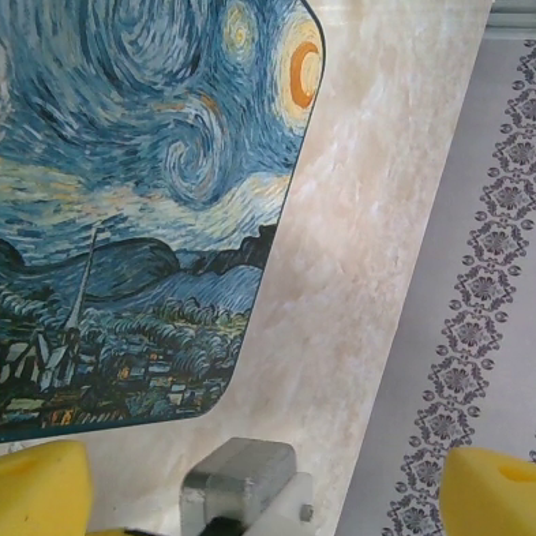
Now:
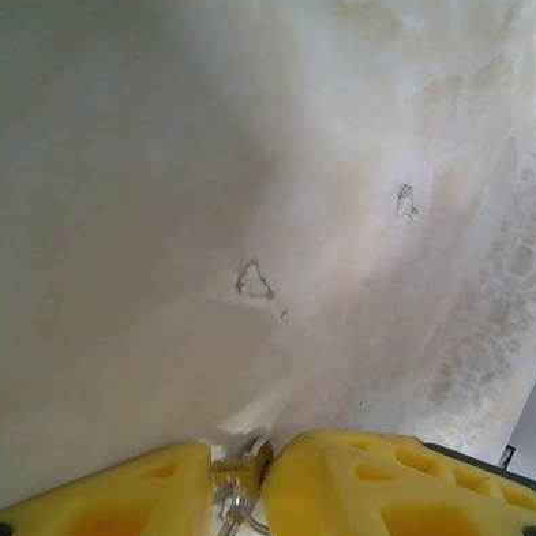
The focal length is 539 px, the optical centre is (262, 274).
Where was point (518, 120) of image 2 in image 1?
hidden
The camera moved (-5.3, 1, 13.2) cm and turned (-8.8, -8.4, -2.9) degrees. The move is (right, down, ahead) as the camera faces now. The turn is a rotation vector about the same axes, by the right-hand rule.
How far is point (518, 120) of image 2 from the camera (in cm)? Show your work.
Same point in image 1: hidden, so can't triangulate
Depth ≈ 16.6 cm
